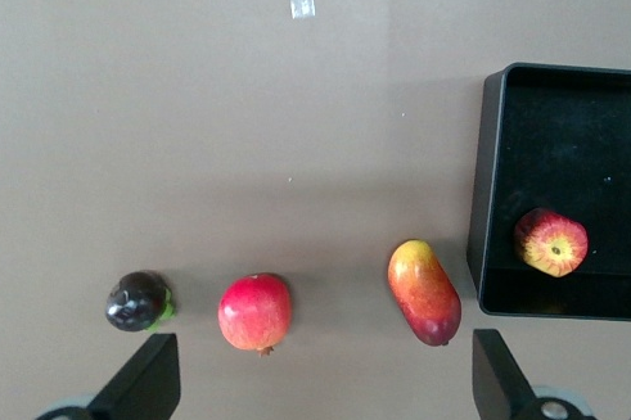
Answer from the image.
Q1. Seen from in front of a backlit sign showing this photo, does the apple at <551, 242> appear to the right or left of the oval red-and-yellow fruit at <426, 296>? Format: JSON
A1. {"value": "right"}

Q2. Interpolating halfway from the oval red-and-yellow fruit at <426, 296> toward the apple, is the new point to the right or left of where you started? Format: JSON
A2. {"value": "right"}

